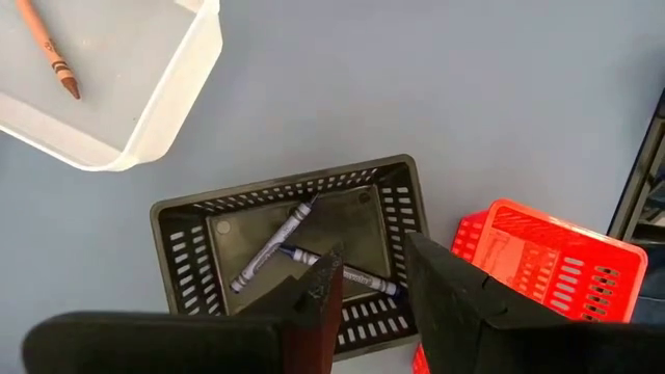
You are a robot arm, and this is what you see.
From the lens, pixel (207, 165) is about 242 mm away.
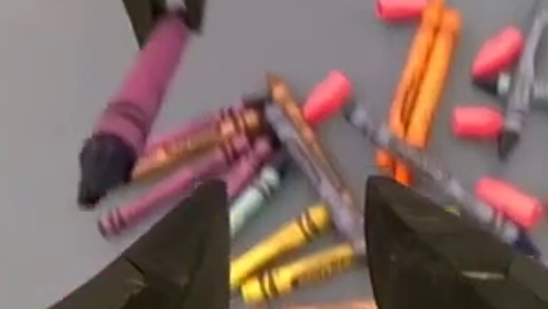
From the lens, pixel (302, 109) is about 279 mm away.
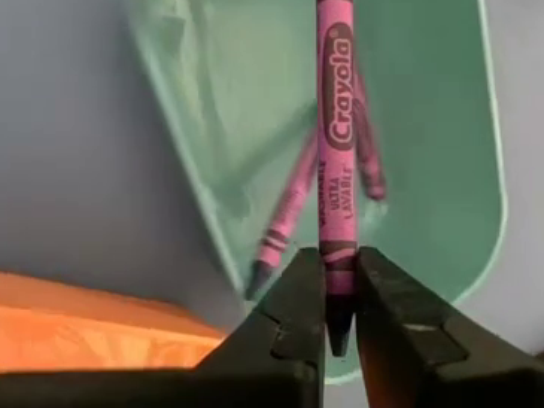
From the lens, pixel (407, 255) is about 206 mm away.
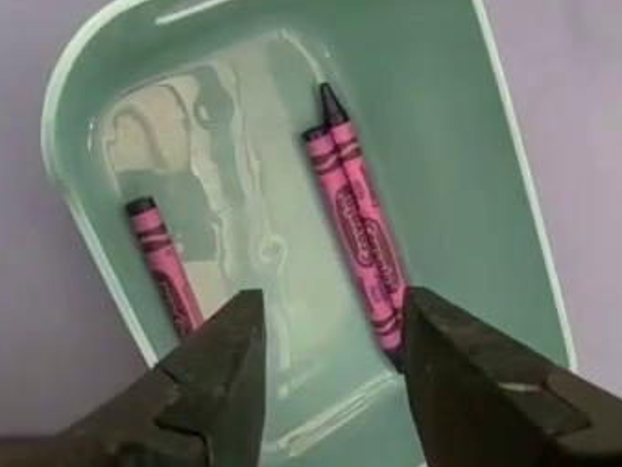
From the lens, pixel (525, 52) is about 230 mm away.
